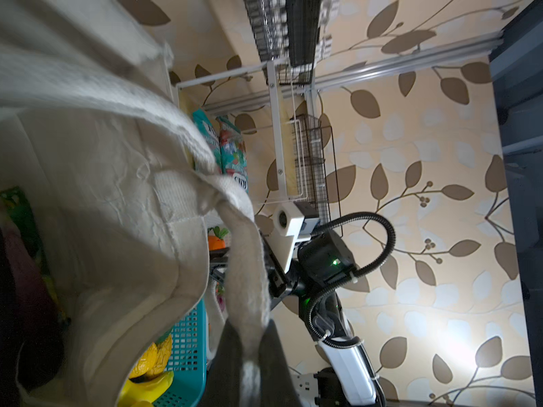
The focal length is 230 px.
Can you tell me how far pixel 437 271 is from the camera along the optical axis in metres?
0.759

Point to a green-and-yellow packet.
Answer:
(18, 211)

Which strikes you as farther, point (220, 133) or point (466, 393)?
point (466, 393)

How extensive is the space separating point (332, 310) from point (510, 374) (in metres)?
0.755

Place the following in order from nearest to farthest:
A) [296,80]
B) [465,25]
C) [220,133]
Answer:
[296,80] → [220,133] → [465,25]

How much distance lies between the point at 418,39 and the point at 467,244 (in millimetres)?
580

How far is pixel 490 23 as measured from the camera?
2.130ft

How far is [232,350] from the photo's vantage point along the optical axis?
0.073 m

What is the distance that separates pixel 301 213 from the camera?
0.271 m

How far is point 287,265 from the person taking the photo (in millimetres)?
300

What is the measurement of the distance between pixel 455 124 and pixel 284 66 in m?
0.656

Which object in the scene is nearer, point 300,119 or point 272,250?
point 272,250

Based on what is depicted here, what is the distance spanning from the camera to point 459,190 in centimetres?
75.1

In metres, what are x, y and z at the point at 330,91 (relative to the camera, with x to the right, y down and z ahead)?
(0.199, -0.361, 0.804)

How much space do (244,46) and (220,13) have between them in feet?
0.375

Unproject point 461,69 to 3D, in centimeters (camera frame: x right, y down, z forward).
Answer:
(57.7, -38.6, 75.2)

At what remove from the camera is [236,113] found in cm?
86.2

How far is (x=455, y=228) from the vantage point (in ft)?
2.470
